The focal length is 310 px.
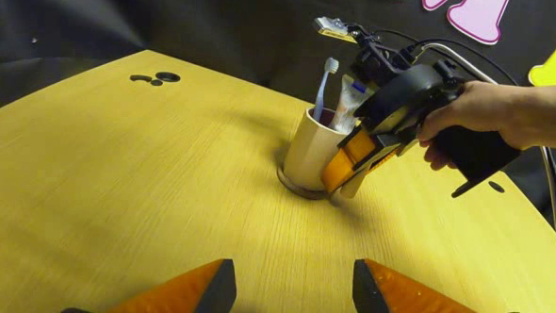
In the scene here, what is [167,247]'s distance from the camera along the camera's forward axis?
0.835 ft

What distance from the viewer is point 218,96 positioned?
22.32 inches

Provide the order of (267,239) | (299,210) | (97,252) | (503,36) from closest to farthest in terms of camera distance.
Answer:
1. (97,252)
2. (267,239)
3. (299,210)
4. (503,36)

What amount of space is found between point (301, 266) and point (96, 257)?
19.4cm

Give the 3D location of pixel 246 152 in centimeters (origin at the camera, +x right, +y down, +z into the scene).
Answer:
(-4.6, -0.7, 43.6)

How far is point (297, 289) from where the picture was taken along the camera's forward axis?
0.848ft

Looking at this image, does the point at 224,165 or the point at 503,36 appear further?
the point at 503,36

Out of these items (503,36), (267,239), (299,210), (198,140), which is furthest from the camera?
(503,36)

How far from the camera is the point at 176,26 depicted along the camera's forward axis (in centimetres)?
59.2

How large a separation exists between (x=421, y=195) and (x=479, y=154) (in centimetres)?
27.8

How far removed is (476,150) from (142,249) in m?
0.318

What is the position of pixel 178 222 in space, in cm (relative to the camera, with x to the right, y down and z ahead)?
(-10.0, 7.6, 28.5)

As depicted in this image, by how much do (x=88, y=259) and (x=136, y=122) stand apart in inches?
9.96

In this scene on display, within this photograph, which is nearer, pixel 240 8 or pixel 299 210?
pixel 299 210

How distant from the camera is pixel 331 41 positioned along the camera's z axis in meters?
0.578

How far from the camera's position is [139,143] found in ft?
1.201

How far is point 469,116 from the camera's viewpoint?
214mm

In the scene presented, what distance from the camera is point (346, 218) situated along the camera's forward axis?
1.230 ft

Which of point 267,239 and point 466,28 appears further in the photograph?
point 466,28

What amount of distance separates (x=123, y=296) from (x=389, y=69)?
33.4 centimetres

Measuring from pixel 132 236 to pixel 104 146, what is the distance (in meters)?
0.152

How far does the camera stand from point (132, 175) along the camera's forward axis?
31.4cm

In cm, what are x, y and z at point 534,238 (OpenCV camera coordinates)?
(55.8, 22.5, 46.5)
